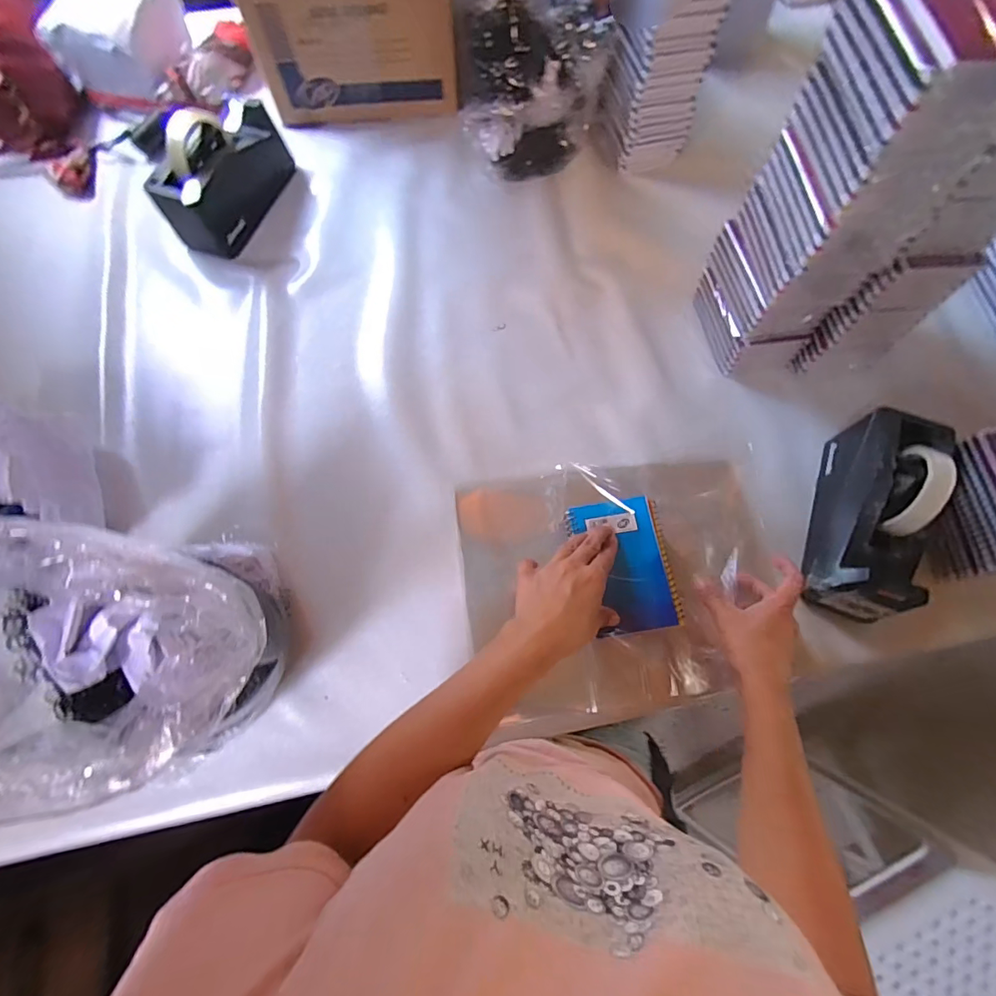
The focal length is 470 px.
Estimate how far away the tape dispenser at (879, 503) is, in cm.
47.5
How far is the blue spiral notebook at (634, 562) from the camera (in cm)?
46.0
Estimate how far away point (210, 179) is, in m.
0.585
